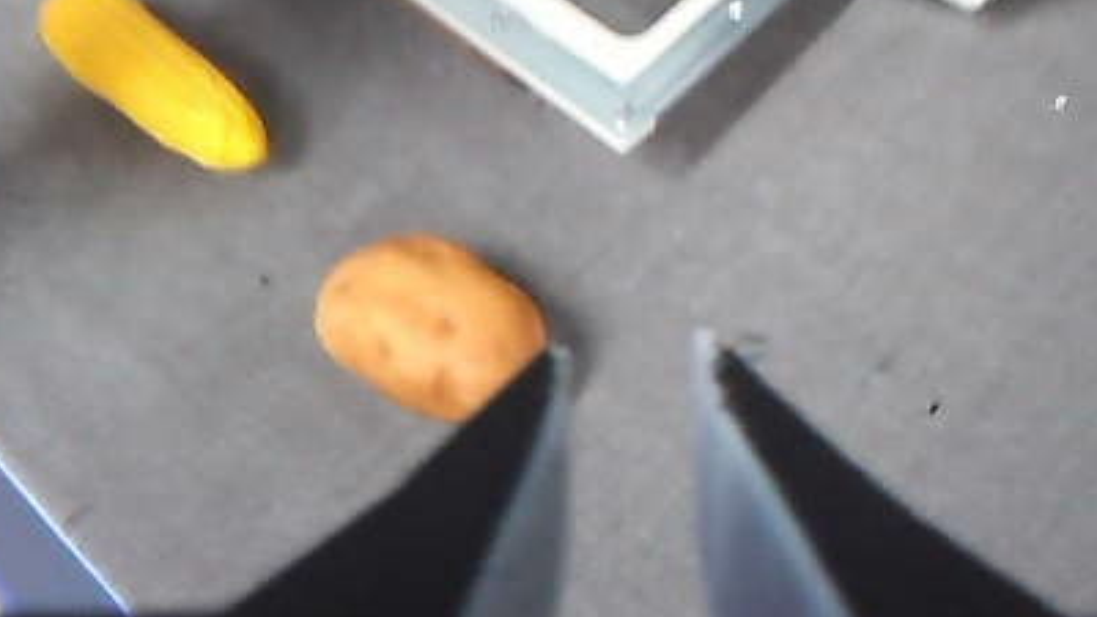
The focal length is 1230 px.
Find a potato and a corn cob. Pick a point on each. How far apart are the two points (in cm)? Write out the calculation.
Potato: at (429, 324), depth: about 44.8 cm
Corn cob: at (149, 72), depth: about 53.4 cm
Difference across the image: about 16.6 cm
Depth difference = 53.4 - 44.8 = 8.6 cm
Total distance = sqrt(difference across the image^2 + depth difference^2) = sqrt(16.6^2 + 8.6^2) = 18.7 cm
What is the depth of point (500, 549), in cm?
8.7
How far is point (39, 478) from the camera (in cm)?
48.1
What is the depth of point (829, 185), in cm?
53.1
